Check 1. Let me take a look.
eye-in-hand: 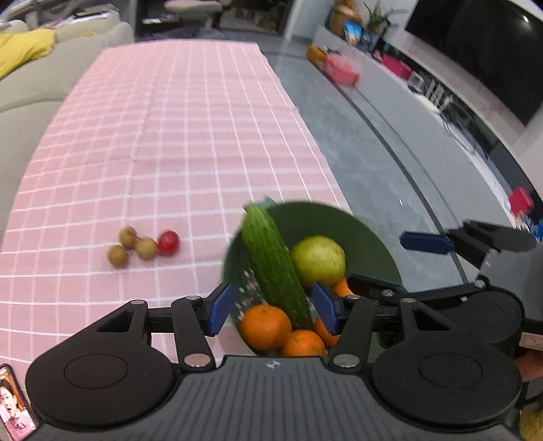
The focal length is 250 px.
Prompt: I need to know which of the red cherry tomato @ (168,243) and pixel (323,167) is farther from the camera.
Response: Pixel (323,167)

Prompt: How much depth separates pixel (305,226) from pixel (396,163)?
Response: About 1045 millimeters

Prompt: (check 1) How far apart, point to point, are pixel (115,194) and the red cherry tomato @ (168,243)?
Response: About 131 millimeters

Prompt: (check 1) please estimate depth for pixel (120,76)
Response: About 500 millimeters

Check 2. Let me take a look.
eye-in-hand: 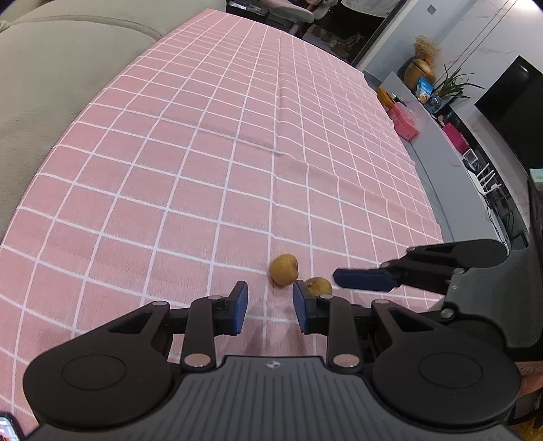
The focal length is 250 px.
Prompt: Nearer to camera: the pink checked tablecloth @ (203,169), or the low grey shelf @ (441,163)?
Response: The pink checked tablecloth

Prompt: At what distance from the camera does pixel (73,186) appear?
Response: About 167 millimeters

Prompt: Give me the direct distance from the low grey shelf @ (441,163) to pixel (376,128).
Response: About 1427 millimeters

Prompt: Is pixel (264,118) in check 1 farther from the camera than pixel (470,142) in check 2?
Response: No

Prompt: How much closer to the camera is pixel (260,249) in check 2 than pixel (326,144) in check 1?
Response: 986 millimeters

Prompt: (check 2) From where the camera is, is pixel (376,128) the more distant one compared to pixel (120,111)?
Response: Yes

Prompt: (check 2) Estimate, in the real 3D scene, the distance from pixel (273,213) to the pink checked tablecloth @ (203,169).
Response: About 82 millimeters

